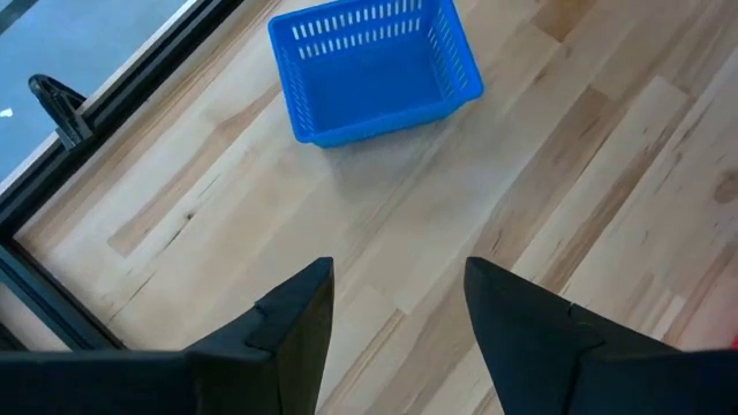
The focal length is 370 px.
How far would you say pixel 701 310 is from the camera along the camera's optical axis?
1.034 feet

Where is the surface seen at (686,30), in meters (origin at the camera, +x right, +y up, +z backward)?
(0.309, 0.177, -0.362)

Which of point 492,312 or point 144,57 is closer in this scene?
point 492,312

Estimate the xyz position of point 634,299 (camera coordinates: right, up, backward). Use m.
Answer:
(0.226, -0.076, -0.317)

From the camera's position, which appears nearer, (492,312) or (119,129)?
(492,312)

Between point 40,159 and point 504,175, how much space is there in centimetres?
41.7

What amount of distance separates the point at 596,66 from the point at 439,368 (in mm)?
318

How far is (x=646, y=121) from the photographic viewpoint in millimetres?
346

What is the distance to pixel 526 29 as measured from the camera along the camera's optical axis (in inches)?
14.32

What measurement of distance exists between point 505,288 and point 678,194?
1.158ft

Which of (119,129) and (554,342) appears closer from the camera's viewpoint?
(554,342)

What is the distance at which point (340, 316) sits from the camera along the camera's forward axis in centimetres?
31.6

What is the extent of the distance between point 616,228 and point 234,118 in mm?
361

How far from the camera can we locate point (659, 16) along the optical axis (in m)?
0.365

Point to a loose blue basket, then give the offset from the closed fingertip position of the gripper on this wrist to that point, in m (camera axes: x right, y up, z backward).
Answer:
(370, 63), offset (-0.011, 0.159, -0.246)

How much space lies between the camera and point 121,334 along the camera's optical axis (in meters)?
0.314

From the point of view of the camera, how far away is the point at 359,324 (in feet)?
1.032

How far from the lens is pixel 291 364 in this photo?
0.209ft
